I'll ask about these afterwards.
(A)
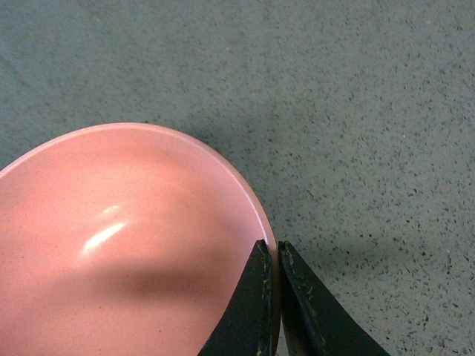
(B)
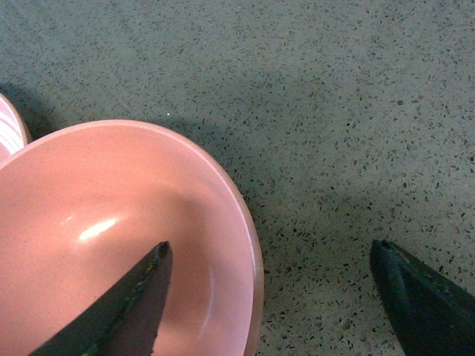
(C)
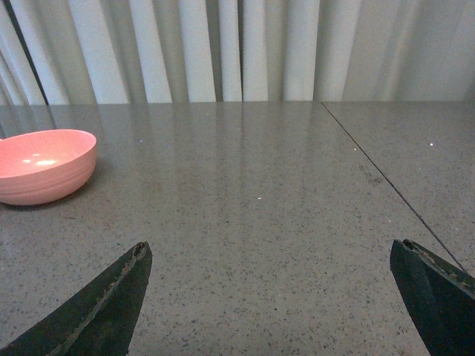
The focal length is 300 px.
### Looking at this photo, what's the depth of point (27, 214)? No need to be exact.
324 millimeters.

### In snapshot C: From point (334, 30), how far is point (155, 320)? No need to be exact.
676 millimeters.

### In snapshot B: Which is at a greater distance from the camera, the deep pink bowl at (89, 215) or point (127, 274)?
The deep pink bowl at (89, 215).

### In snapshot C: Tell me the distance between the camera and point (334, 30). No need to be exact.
650 millimeters.

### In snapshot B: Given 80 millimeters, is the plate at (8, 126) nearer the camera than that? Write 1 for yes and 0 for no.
0

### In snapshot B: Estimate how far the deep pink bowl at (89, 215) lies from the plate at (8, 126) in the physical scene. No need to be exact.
93 millimeters.

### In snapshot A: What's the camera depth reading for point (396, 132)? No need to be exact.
210 millimeters.

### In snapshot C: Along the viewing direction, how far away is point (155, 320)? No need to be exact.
214 millimeters.

